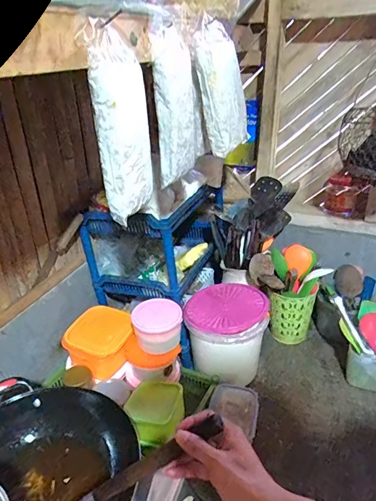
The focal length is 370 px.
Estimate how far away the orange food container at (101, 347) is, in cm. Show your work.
Opposite edges: (98, 305), (98, 381)
Actual size ≈ 18.5 cm
Apparent size = 381 - 305 = 76 px
Depth = focal length * actual size / apparent size = 370 * 18.5 / 76 = 90.1 cm
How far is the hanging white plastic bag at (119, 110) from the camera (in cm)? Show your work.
Opposite edges: (95, 18), (125, 226)
Actual size ≈ 28.5 cm
Apparent size = sqrt((125 - 95)^2 + (226 - 18)^2) = 210 px
Depth = focal length * actual size / apparent size = 370 * 28.5 / 210 = 50.2 cm
